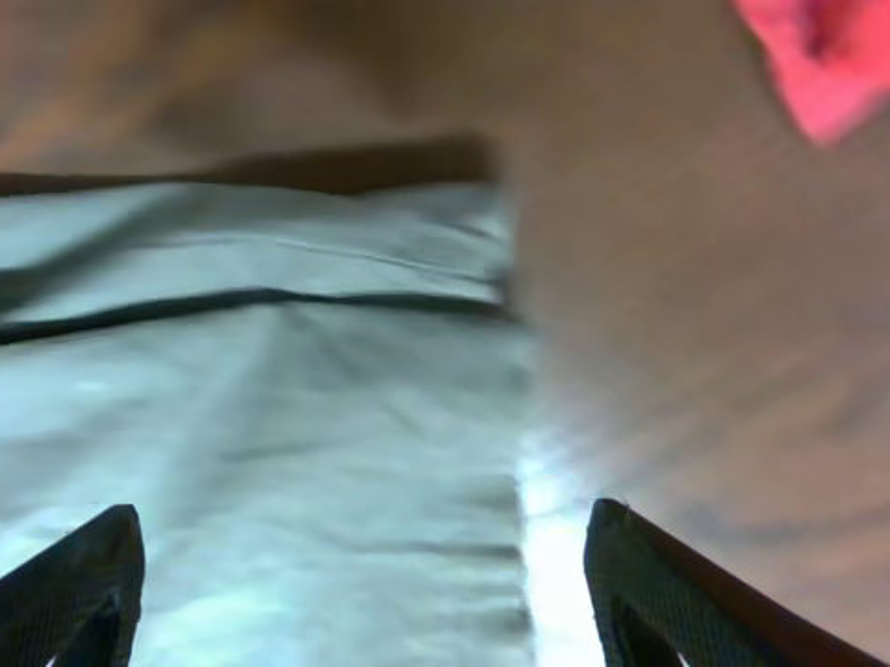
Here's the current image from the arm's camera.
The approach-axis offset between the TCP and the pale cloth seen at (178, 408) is 8.1cm.
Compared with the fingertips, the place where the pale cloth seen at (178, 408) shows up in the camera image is higher.
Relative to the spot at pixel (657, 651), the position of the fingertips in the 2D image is higher.
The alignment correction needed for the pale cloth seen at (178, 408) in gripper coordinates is 5.4cm left and 2.4cm down.
